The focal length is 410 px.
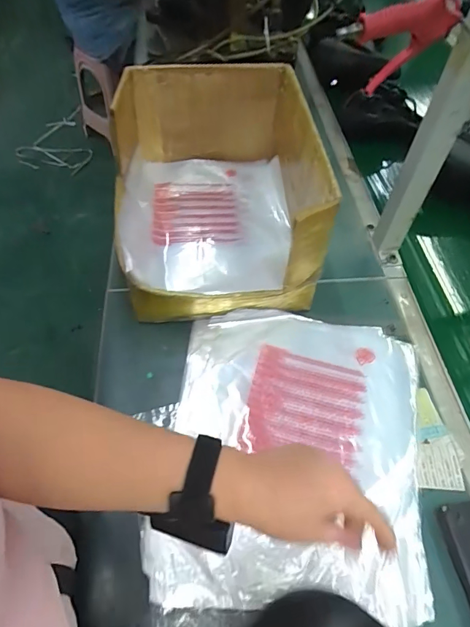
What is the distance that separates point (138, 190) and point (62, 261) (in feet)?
3.267

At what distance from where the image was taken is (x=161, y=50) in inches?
48.58

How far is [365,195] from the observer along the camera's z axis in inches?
34.07

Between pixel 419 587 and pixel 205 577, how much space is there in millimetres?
240

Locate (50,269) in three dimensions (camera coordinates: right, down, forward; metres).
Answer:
(-0.738, -0.175, 1.628)

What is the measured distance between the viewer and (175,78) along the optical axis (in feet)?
2.513

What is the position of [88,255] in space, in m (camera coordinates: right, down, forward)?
(-0.582, -0.231, 1.622)

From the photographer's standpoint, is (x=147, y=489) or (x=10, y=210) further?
(x=10, y=210)

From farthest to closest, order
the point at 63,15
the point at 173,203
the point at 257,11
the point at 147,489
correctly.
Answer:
the point at 63,15
the point at 257,11
the point at 173,203
the point at 147,489

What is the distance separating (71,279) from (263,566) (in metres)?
1.387

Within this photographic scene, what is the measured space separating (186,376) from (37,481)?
33.3 centimetres

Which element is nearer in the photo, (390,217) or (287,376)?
(287,376)

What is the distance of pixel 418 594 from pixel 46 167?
1.981 meters

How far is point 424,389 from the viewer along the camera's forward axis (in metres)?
0.610

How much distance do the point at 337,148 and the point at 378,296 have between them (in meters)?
0.435

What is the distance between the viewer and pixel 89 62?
1.552 metres

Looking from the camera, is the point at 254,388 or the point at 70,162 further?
the point at 70,162

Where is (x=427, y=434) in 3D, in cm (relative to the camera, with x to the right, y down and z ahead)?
(27.1, 17.0, 57.3)

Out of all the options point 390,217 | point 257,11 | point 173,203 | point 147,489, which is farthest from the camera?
point 257,11

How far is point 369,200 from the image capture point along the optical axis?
85.6 cm

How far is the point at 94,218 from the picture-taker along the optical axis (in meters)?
1.648

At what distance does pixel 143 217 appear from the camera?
763 millimetres

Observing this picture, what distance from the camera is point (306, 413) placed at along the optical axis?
0.590m
